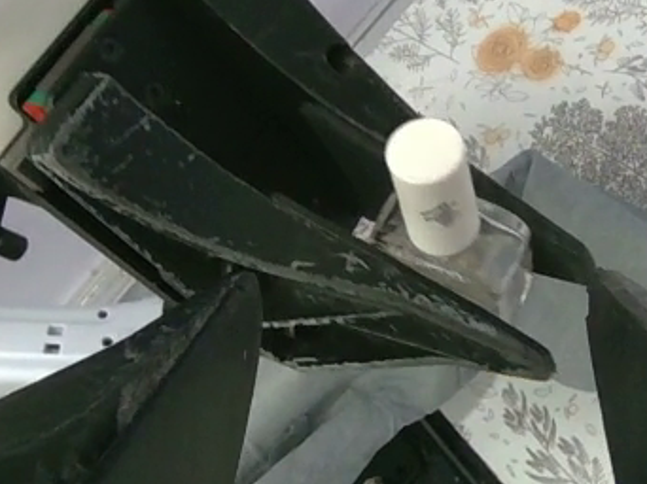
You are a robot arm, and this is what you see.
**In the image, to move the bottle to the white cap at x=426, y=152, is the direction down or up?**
up

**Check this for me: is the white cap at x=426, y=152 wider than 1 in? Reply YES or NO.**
NO

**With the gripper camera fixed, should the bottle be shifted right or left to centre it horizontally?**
left

